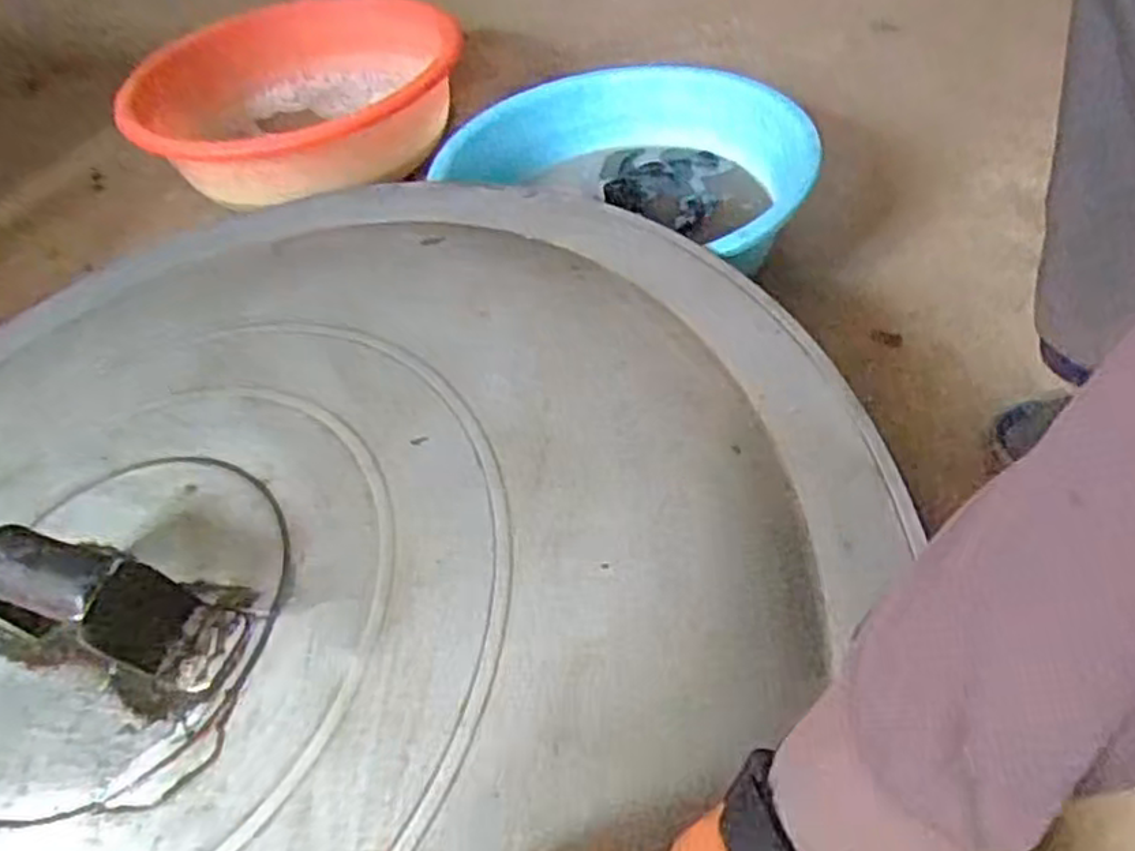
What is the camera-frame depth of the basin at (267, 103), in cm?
101.4
